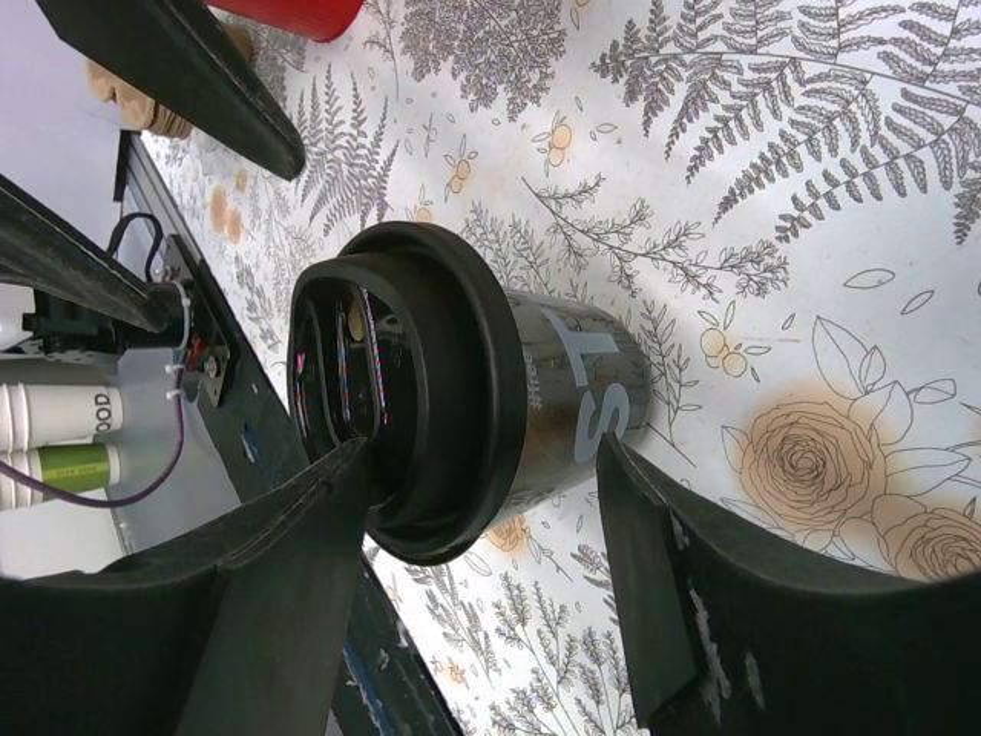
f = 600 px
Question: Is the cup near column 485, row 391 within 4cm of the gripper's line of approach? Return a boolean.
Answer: True

